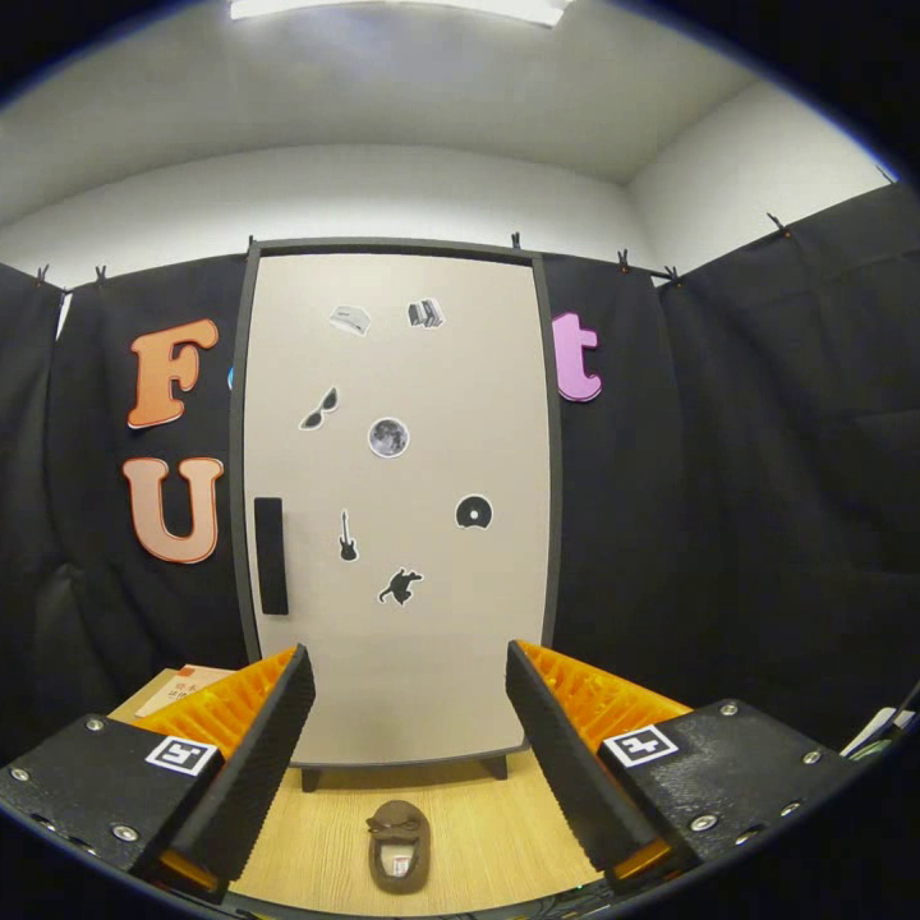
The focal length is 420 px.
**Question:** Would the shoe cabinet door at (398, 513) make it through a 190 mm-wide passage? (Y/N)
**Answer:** N.

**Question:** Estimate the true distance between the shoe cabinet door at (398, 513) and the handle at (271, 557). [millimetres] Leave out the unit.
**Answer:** 146

